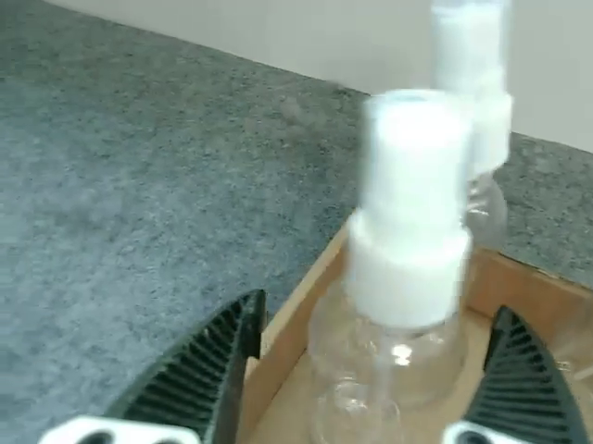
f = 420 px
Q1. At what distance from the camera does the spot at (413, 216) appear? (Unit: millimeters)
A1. Close to 73 millimeters.

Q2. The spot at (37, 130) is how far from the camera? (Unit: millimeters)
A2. It's roughly 302 millimeters from the lens.

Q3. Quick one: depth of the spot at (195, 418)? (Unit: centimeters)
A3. 7.7 centimeters.

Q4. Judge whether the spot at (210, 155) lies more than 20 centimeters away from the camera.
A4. Yep.

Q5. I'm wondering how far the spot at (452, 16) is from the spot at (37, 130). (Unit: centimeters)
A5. That's roughly 30.8 centimeters.

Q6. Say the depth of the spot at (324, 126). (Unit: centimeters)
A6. Approximately 30.0 centimeters.

